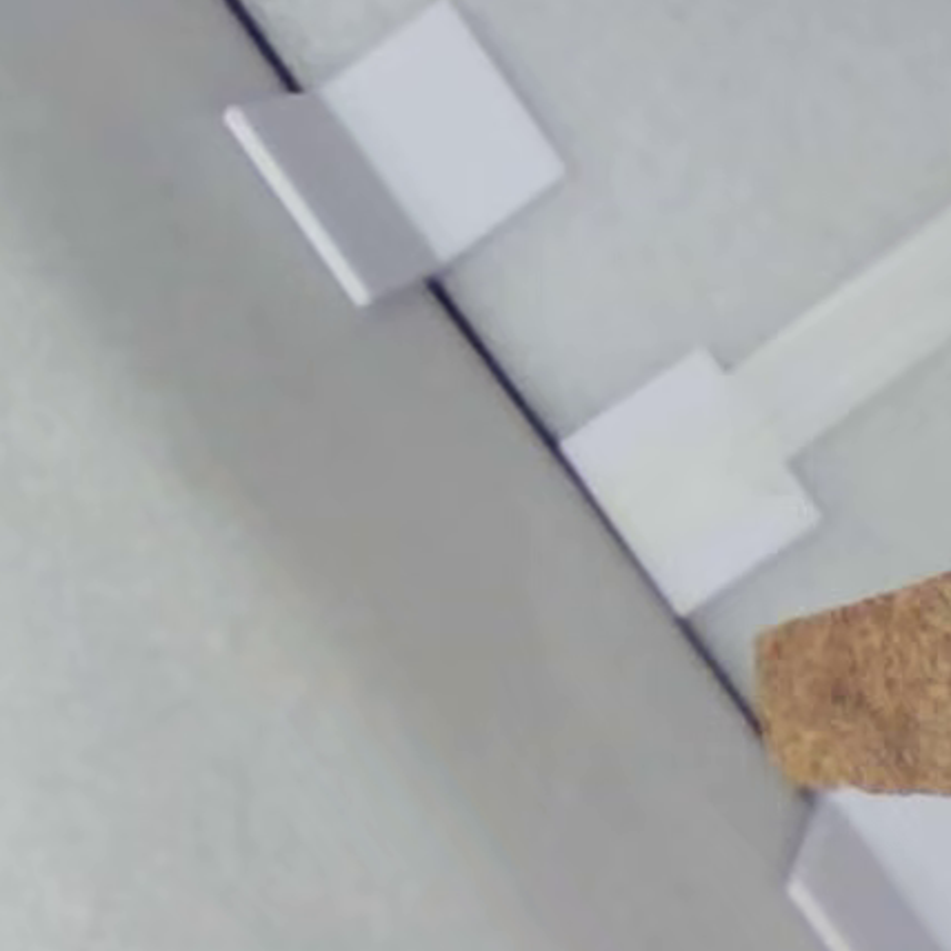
(1) Is the breadth of the white block seen at 674,454 smaller than 0.14 metres? Answer yes or no.
Solution: Yes.
